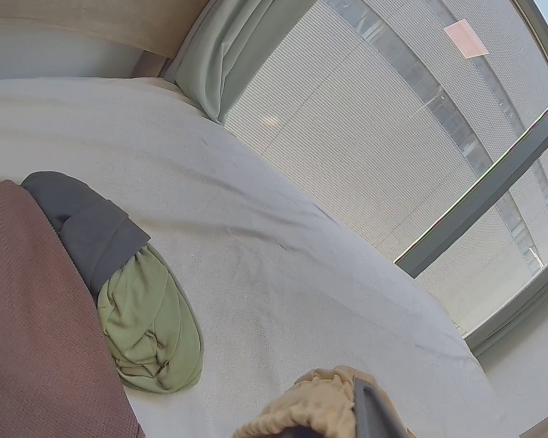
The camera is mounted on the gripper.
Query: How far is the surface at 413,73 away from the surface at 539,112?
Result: 0.93 metres
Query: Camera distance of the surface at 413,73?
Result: 1.02 metres
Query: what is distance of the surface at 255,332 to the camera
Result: 0.32 metres
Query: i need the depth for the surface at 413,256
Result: 1.34 metres
